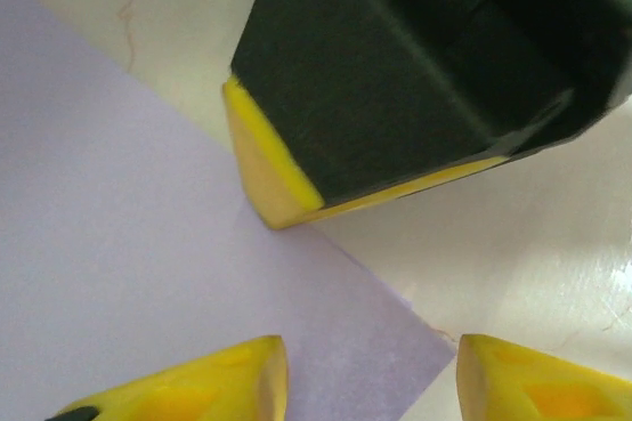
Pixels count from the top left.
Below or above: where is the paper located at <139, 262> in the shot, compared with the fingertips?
Above.

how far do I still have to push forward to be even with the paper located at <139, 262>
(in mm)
34 mm.

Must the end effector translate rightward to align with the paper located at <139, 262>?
No.

